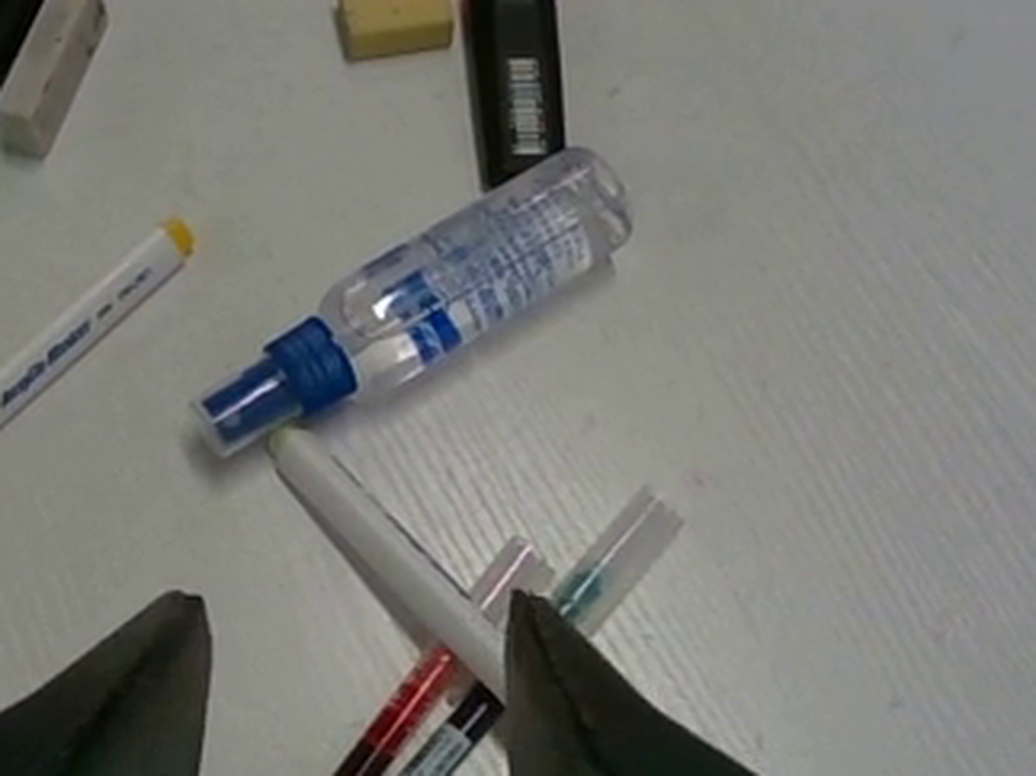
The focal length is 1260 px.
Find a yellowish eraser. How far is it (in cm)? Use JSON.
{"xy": [389, 17], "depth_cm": 38.0}
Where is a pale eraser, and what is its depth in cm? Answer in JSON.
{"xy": [33, 101], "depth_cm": 35.7}
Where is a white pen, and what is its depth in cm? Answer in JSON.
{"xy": [155, 261], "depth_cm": 35.1}
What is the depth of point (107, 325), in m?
0.348
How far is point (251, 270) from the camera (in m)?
0.361
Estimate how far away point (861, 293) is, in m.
0.366
